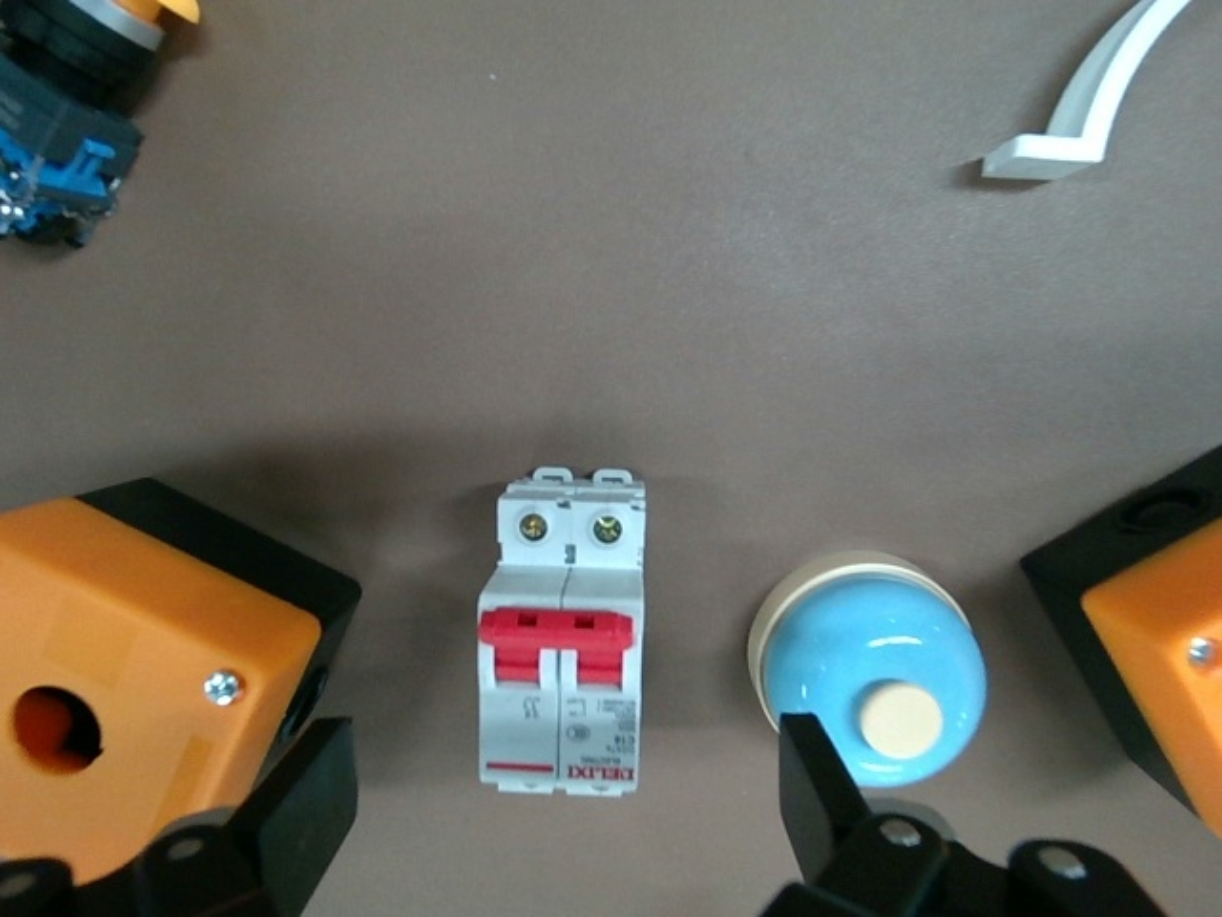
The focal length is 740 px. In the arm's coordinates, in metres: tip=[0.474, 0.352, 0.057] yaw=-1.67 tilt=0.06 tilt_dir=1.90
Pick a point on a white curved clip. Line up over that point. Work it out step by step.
White curved clip: at (1079, 128)
Spot straight below the gripper: (567, 730)
Gap right in the picture: about 0.126 m
Gap up in the picture: about 0.137 m
Picture right, in the arm's axes = (cos(yaw), sin(yaw)) = (cos(-1.67), sin(-1.67)) = (-0.099, -0.995)
Picture up, in the arm's axes = (-sin(yaw), cos(yaw)) = (0.995, -0.099)
Move = gap right * picture right + gap up * picture up = 0.126 * (-0.099, -0.995) + 0.137 * (0.995, -0.099) = (0.124, -0.139) m
Target = tip + move = (0.474, 0.352) + (0.124, -0.139) = (0.598, 0.213) m
Distance to move = sqrt(0.124^2 + (-0.139)^2) = 0.186 m
Lined up already (within 0.02 m)? 0.186 >= 0.02, so no
